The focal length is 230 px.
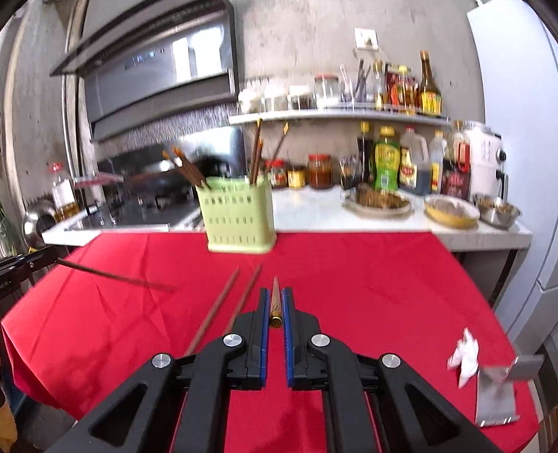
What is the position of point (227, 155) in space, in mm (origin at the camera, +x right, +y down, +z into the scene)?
(-212, -298, 917)

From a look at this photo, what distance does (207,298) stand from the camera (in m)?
0.329

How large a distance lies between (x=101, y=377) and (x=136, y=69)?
1.151 metres

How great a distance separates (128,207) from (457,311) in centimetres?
112.1

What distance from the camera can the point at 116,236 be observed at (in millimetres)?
584

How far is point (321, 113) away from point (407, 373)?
75.7 cm

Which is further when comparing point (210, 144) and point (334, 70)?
point (210, 144)

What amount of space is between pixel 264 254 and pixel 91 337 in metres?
0.353

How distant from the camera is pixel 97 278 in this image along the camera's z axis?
38.0 centimetres

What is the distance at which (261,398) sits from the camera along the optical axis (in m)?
0.181

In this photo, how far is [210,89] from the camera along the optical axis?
2.548ft

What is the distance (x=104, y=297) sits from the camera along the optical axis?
1.065ft

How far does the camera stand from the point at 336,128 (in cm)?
80.9

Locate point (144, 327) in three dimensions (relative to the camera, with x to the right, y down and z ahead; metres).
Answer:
(-0.195, 0.144, 0.269)

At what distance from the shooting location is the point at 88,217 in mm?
825

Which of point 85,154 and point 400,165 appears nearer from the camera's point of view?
point 400,165

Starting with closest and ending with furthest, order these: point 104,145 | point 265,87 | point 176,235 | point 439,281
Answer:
point 439,281 < point 176,235 < point 265,87 < point 104,145

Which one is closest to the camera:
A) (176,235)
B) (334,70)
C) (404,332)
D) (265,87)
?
(404,332)

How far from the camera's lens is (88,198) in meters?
1.139

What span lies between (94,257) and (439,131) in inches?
47.85

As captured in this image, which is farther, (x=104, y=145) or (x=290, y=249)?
(x=104, y=145)

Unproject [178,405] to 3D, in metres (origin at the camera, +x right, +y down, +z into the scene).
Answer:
(-0.031, 0.055, 0.050)

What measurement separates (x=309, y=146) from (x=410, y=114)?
0.414 m
